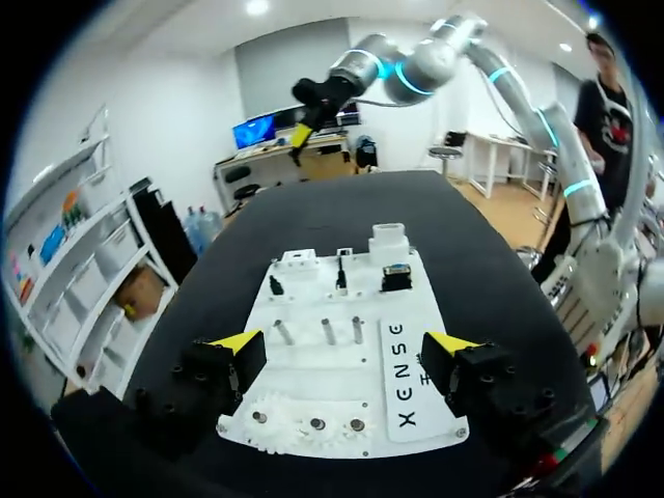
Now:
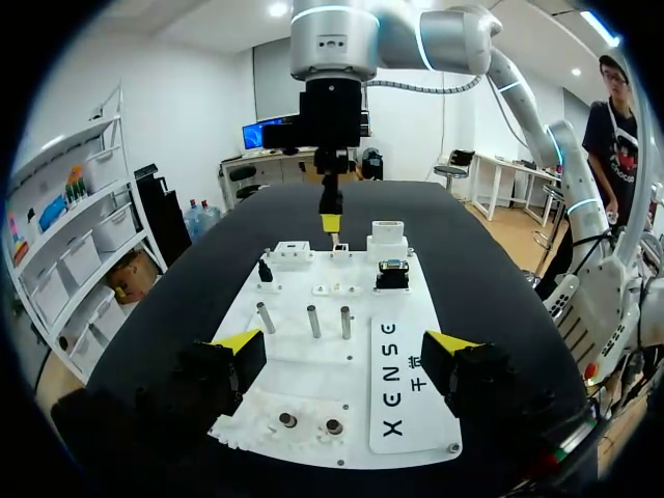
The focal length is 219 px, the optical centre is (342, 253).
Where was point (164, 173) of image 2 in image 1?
[158, 185]
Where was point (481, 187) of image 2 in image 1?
[477, 165]
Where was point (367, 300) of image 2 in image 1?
[375, 303]
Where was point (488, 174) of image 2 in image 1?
[483, 153]
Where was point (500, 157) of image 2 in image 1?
[494, 134]
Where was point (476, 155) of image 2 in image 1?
[470, 134]
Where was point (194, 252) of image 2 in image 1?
[202, 268]
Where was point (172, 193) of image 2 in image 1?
[169, 204]
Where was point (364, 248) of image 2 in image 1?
[367, 250]
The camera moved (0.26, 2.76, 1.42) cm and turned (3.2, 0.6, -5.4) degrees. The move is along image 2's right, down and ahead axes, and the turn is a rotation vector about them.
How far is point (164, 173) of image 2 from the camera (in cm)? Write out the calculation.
In image 1: (158, 185)
Lens distortion: too large to triangulate
Depth ≈ 145.7 cm
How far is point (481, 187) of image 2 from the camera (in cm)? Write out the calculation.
In image 1: (477, 165)
Lens distortion: too large to triangulate
Depth ≈ 251.1 cm
